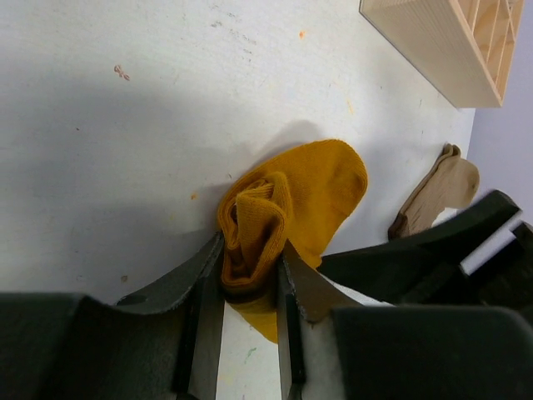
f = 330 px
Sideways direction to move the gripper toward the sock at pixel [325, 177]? Right.
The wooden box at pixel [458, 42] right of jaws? Yes.
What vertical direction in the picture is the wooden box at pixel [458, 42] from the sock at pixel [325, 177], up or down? Up.
